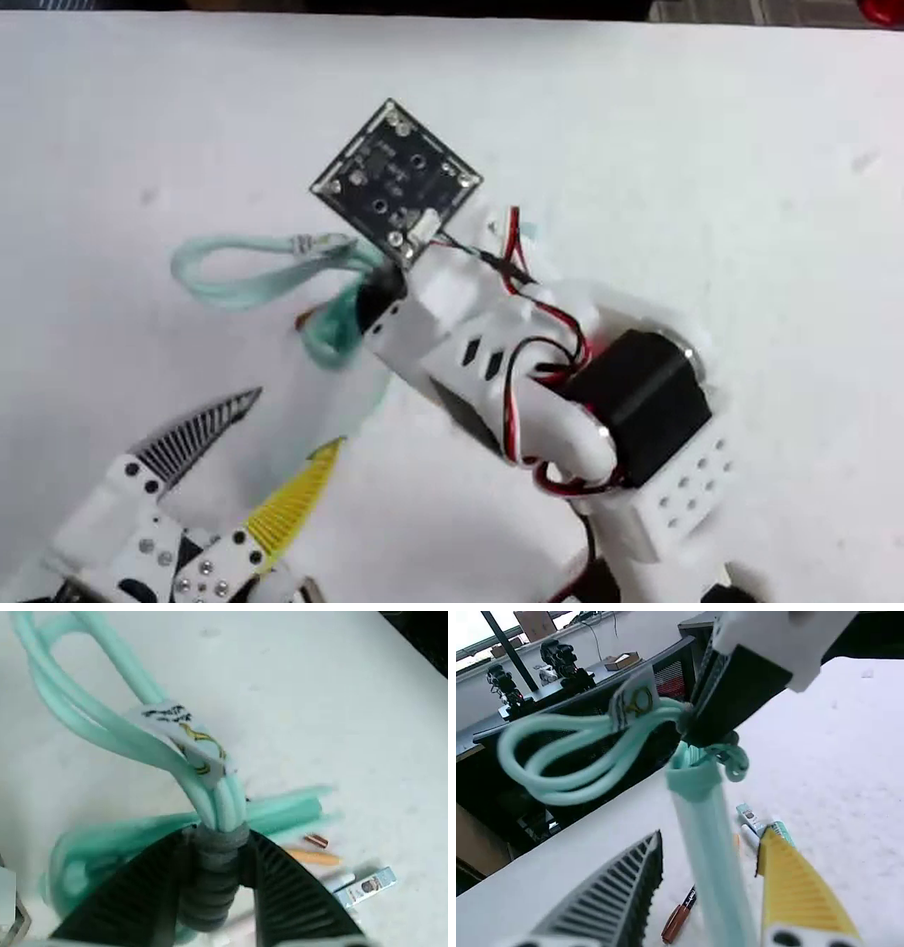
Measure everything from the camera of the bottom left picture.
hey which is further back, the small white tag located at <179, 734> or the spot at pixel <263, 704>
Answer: the spot at pixel <263, 704>
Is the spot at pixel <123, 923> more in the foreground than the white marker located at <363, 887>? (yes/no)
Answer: yes
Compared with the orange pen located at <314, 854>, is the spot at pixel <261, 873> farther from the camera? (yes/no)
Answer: no
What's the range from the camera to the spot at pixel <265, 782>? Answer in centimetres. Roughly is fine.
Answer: ~37 centimetres
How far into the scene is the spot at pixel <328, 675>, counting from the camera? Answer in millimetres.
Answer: ~422 millimetres
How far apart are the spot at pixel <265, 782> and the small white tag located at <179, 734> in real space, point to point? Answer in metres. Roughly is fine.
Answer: ~0.26 metres
